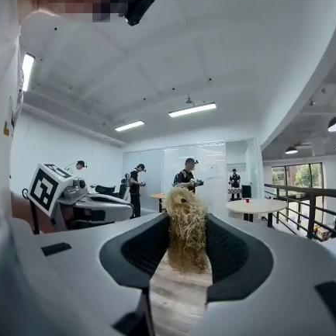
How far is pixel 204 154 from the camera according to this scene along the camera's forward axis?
3.559m

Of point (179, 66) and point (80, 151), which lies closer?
point (179, 66)

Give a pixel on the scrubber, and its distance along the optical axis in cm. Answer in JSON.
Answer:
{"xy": [187, 235], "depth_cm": 8.9}

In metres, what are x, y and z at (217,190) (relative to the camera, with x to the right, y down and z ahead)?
(1.444, 0.687, 3.246)

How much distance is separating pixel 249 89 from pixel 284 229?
137.12 inches

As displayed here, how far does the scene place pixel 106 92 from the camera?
3136 millimetres

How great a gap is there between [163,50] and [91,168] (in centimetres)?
445.5

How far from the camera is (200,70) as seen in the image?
7.258 ft

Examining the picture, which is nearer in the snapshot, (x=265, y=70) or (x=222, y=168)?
(x=265, y=70)

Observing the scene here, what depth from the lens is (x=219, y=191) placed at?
3.205m

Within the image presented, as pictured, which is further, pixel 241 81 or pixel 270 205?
pixel 241 81

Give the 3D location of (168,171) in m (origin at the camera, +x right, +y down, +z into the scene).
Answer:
(-0.005, 0.136, 4.123)

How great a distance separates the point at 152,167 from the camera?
14.689ft

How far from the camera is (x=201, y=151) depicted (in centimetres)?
361.3

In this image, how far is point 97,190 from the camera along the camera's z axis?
5.895 ft

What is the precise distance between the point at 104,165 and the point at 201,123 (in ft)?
13.651

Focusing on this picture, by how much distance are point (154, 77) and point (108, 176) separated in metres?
4.065

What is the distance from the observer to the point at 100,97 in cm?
333.3
